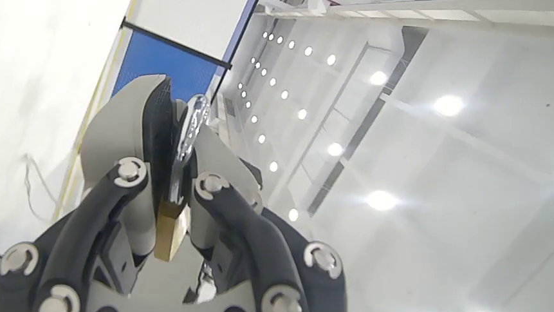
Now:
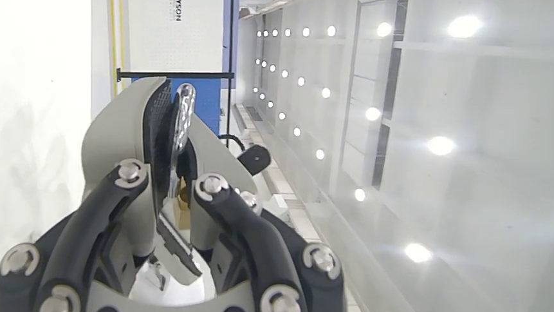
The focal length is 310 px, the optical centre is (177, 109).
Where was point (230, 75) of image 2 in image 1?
[227, 65]
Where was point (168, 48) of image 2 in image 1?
[180, 16]
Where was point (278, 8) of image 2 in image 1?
[292, 17]
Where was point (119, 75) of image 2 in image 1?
[123, 23]
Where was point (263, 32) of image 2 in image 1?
[269, 35]
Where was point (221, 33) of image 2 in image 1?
[235, 22]
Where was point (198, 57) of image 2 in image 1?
[204, 36]
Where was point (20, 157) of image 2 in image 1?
[38, 96]
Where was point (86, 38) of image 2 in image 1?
out of view
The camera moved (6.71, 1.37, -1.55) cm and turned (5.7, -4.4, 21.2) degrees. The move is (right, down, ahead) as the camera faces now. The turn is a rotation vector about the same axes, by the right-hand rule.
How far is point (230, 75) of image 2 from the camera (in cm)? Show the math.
Same point in image 1: (227, 65)
Lens distortion: small
With the camera's turn undone = (227, 65) rotated by (-5.7, 4.4, -21.2) degrees = (237, 76)
Parallax in x = 237 - 230 = 7 px, too small to triangulate
Depth by eye ~ 303.2 cm
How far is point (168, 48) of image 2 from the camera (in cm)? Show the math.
Same point in image 1: (180, 16)
Lens distortion: small
With the camera's turn undone = (180, 16) rotated by (-5.7, 4.4, -21.2) degrees = (175, 49)
Parallax in x = 175 - 168 = 7 px, too small to triangulate
Depth by eye ~ 304.3 cm
